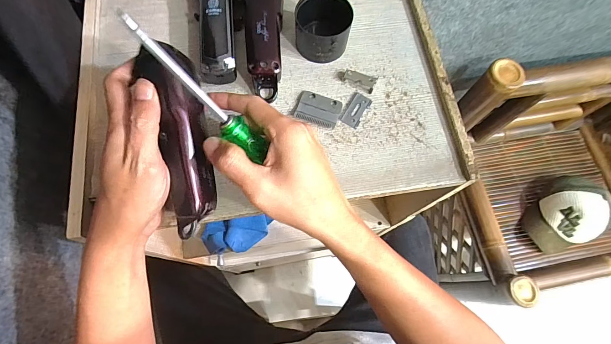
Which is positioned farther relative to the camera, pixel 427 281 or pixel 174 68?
pixel 427 281

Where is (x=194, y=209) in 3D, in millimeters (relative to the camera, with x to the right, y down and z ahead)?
(-96, 32, 281)

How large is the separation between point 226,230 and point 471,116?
0.610m

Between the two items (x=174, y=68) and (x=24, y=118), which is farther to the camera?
(x=24, y=118)

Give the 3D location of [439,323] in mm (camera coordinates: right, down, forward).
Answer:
(129, 146, 315)

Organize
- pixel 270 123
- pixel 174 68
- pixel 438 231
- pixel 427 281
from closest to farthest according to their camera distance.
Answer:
pixel 174 68
pixel 270 123
pixel 427 281
pixel 438 231

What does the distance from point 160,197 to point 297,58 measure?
0.712 ft

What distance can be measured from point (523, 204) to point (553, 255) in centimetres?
14.5

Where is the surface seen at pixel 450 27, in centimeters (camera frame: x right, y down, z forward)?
(26.9, -26.8, 60.5)

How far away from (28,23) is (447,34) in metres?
0.626

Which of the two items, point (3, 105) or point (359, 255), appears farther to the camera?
point (3, 105)

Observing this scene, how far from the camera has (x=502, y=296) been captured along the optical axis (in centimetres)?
73.8

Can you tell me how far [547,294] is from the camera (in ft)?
2.180

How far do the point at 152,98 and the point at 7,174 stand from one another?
259 mm

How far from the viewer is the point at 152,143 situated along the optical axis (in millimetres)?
259

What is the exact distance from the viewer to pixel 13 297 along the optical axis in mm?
363

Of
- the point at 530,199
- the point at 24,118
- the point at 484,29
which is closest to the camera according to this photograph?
the point at 24,118

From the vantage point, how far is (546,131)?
93.8 centimetres

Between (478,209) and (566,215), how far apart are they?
0.778ft

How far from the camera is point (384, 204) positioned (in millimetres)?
609

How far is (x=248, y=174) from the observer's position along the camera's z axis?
251mm

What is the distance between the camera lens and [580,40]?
69.2 centimetres

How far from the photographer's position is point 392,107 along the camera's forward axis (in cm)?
35.9
